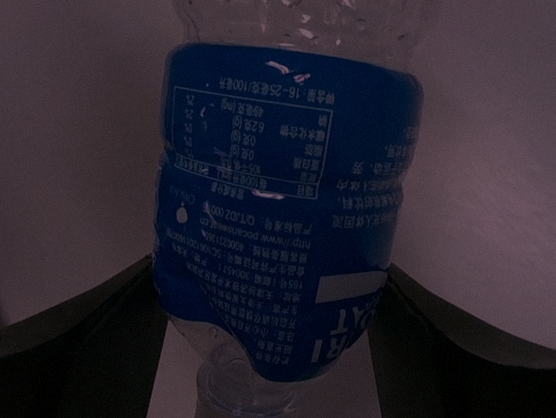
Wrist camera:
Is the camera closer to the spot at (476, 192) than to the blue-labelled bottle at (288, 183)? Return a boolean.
False
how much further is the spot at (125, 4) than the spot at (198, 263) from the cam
247 millimetres
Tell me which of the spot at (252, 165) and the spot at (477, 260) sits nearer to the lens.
The spot at (252, 165)
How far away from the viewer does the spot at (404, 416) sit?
97 millimetres
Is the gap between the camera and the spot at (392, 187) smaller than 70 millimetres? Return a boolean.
False
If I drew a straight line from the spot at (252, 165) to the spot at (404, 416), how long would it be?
63 millimetres
